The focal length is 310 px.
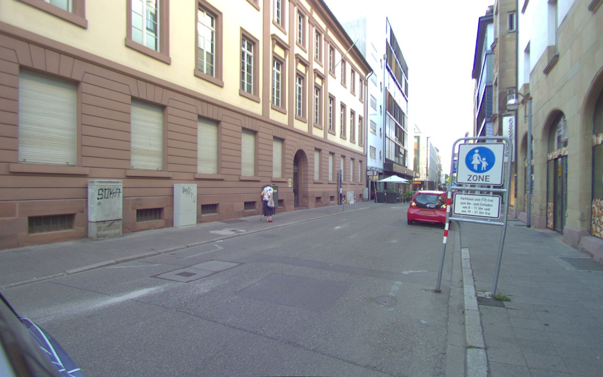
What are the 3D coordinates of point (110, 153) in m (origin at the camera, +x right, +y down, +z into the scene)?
(-5.24, -0.92, 8.79)

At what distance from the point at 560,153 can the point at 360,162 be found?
901 inches

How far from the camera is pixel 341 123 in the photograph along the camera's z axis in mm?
27291

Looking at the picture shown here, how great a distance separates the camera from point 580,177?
24.1 ft

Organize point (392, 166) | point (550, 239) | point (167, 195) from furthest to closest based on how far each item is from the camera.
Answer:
point (392, 166)
point (167, 195)
point (550, 239)

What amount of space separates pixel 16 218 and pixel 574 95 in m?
13.3

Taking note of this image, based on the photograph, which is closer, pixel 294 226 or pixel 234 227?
pixel 234 227

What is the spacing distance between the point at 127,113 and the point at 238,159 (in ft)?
17.6

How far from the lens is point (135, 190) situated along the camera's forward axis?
9.48 m

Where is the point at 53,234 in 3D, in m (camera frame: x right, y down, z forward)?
(-5.85, 1.10, 7.55)

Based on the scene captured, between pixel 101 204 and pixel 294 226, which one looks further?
pixel 294 226

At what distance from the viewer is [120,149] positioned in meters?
9.05

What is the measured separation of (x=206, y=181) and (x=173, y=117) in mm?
2658

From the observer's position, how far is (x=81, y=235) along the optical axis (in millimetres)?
8087

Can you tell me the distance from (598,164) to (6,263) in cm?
1230

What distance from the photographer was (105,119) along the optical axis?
8670 mm

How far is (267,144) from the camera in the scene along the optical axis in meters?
16.1

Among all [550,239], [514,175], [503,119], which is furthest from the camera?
[503,119]

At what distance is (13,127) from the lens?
6897 millimetres

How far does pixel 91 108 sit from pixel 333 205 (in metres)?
18.4

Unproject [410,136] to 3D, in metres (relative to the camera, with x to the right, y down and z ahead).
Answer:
(22.49, -9.88, 62.30)

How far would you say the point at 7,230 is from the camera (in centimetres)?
676

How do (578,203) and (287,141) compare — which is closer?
(578,203)
